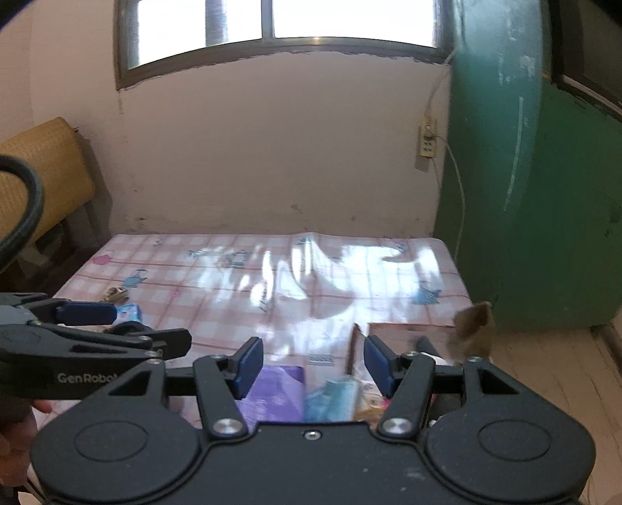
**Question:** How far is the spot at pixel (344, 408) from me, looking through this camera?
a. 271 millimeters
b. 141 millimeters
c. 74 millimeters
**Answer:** a.

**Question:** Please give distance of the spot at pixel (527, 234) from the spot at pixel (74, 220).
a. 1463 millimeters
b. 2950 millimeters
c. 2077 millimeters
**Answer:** c.

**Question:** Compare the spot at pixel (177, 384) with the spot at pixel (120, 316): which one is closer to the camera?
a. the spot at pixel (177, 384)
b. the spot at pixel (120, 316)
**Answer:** a.

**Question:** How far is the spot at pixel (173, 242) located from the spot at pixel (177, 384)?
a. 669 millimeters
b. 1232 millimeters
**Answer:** a.

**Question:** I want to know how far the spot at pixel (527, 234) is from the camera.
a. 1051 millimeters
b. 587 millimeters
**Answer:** b.

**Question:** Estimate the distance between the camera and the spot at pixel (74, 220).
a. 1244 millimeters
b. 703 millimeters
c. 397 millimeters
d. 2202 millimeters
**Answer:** a.

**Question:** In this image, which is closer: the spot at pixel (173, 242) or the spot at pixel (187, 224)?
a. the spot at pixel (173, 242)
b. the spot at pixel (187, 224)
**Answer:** a.

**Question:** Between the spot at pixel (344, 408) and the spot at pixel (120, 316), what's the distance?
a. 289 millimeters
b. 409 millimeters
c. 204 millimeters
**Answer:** b.

